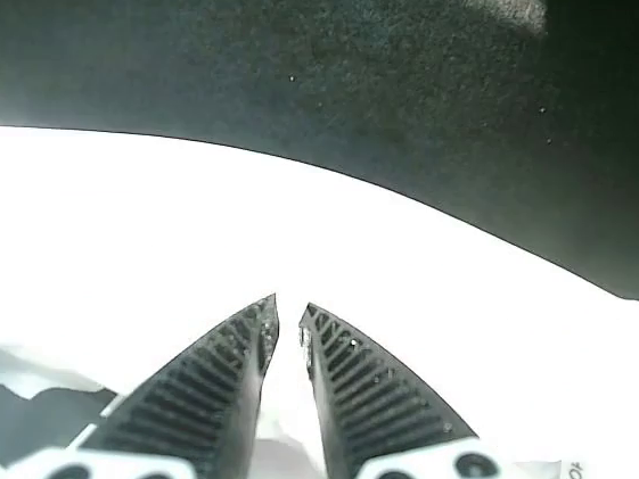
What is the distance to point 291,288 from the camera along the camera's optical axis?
0.153 m

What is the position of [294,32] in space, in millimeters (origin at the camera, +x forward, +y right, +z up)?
(175, -9, 71)

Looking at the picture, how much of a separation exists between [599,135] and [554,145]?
1.6 centimetres

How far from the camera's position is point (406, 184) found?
171 mm

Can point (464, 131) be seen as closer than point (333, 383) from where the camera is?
No

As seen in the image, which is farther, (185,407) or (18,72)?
(18,72)

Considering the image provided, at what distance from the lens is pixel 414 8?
17.7 centimetres

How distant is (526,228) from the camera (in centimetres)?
17.1

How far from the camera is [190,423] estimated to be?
0.292 ft

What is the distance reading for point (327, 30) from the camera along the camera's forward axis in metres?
0.175

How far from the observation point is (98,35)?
0.571 feet

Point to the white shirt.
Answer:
(180,216)

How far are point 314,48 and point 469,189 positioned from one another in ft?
0.232

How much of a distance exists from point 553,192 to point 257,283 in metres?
0.101

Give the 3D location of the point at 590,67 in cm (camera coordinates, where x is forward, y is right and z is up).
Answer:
(17.6, 9.2, 5.8)

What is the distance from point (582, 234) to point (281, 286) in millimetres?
100

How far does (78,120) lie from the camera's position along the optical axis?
17.1 cm

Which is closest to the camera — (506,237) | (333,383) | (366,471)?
(366,471)
